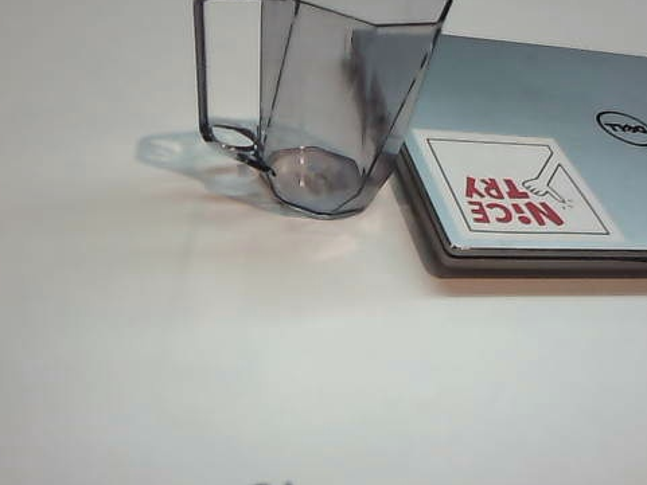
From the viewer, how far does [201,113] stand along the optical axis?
29.4 centimetres

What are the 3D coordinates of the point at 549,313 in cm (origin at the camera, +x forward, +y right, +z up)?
(28.3, 10.5, -3.3)

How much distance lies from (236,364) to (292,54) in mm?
125

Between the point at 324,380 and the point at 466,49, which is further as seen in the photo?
the point at 466,49

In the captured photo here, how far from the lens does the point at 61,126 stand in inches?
12.67

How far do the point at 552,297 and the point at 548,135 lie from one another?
122 mm

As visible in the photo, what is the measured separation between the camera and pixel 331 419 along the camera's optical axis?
0.22m

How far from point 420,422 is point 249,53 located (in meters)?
0.29

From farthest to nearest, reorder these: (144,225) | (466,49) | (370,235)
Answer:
(466,49)
(370,235)
(144,225)

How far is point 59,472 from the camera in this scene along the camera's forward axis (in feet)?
0.63

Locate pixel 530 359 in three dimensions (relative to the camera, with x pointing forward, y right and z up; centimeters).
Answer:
(26.0, 8.9, -5.0)

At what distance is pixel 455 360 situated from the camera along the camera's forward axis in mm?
252

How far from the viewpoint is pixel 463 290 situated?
28.5cm

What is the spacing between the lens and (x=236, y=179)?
12.43 inches

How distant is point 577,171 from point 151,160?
0.23 metres

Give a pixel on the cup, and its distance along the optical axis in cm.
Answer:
(323, 83), 25.4 cm

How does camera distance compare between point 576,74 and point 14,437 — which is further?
point 576,74

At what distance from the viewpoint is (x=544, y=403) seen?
244 mm
